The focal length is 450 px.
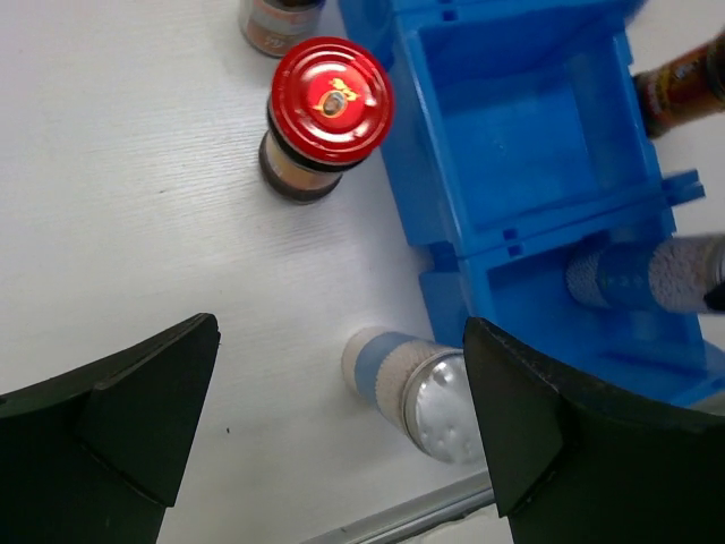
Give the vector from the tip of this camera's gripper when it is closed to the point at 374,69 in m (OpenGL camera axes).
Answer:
(0.016, 0.127, -0.086)

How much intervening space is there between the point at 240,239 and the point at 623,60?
357mm

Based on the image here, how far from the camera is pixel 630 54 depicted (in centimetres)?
37.9

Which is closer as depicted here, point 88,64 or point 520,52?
point 88,64

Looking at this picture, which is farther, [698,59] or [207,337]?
[698,59]

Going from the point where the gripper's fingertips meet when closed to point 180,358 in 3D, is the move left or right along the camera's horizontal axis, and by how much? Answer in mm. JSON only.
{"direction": "left", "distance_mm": 42}

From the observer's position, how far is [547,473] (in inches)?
3.27

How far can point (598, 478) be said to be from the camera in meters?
0.066

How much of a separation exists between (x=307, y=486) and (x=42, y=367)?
0.215 metres

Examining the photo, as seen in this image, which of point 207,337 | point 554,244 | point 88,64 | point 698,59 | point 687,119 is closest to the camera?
point 207,337

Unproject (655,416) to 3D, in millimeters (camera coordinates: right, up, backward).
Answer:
(46, -21, -67)

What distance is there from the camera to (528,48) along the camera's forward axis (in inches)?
13.93

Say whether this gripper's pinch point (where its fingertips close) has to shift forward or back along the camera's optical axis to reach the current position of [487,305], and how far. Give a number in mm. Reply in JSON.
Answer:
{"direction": "forward", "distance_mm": 125}

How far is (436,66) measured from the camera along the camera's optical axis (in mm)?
337

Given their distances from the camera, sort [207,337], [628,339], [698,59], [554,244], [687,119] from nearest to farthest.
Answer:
[207,337] → [554,244] → [698,59] → [687,119] → [628,339]

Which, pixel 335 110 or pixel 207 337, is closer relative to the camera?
pixel 207 337

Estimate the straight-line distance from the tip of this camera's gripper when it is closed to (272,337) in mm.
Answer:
213

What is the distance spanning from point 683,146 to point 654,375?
263 millimetres

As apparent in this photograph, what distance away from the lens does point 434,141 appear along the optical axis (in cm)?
26.9

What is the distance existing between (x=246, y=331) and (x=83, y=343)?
0.115 meters

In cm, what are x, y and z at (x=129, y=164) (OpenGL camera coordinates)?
(-16.6, 8.3, -32.7)

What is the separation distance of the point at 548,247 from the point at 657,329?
0.704 ft

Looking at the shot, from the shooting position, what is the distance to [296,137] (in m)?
0.225

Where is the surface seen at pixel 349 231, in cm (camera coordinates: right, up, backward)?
(-0.4, 3.7, -36.9)

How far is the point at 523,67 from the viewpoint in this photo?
39.6cm

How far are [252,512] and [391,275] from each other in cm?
21.8

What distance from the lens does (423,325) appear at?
384 millimetres
